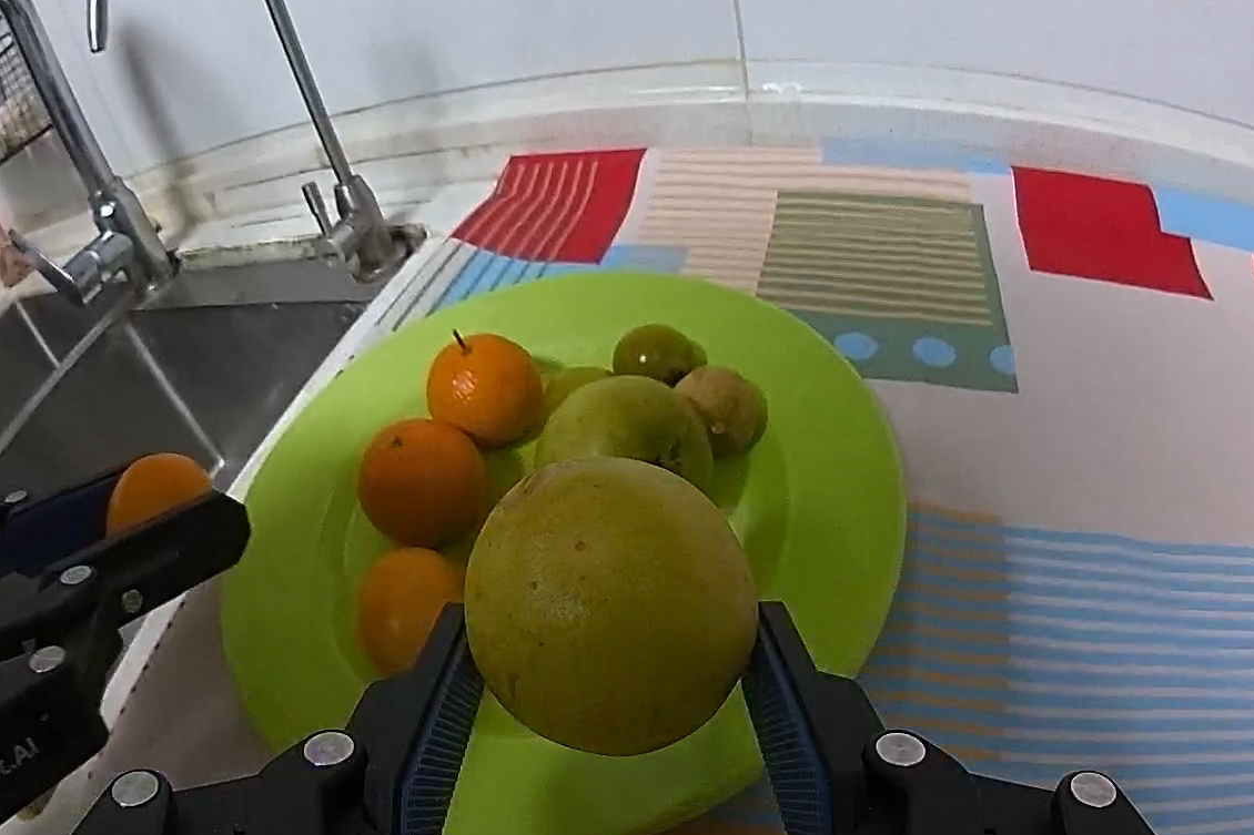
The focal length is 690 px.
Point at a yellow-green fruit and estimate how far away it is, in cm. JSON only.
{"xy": [612, 593], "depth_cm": 8.8}
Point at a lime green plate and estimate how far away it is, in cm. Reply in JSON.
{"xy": [815, 503], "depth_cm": 18.9}
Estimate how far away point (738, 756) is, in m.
0.140
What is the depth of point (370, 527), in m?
0.223
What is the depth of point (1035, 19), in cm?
25.8
